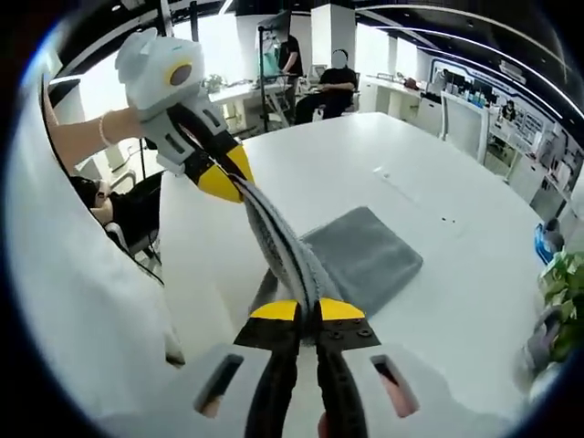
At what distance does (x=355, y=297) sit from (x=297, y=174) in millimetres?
348

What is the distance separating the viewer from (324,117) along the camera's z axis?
205.6 centimetres

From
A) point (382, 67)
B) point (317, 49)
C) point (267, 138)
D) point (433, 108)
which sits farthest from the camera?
point (382, 67)

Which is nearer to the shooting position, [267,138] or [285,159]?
[285,159]

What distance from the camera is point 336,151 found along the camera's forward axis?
0.601m

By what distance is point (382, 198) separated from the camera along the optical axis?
0.431m

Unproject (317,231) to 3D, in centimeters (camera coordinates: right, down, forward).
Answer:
(2.8, 3.3, 35.3)

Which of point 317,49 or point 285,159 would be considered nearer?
point 285,159

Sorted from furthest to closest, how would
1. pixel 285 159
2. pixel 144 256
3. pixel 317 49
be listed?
pixel 317 49, pixel 144 256, pixel 285 159

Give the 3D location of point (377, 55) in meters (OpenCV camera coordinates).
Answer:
(2.132, -4.483, 3.772)

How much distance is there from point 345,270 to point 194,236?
0.308 meters

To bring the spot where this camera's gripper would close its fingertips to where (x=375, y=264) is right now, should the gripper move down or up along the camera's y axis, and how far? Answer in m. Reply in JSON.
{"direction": "down", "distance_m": 0.028}

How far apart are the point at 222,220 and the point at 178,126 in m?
0.273

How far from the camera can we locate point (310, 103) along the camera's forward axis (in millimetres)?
2059

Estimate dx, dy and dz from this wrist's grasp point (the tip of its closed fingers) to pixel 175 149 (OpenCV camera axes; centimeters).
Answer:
(-12.7, -11.4, 1.4)

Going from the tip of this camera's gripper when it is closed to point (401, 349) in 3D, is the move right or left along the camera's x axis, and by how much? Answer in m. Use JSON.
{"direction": "right", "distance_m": 0.025}

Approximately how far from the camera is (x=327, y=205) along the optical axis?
418 millimetres

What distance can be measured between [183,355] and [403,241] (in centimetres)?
42.8

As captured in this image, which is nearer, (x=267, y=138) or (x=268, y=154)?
(x=268, y=154)

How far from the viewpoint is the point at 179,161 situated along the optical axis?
0.144m

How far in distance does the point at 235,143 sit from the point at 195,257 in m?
0.255

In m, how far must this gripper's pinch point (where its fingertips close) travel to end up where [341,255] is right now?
0.190

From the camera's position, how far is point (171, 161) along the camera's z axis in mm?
141

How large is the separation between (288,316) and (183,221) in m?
0.417

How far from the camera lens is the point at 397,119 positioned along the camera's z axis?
91.8cm

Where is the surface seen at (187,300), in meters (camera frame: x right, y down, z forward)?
(-0.195, 0.149, 0.262)

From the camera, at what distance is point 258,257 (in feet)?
1.074
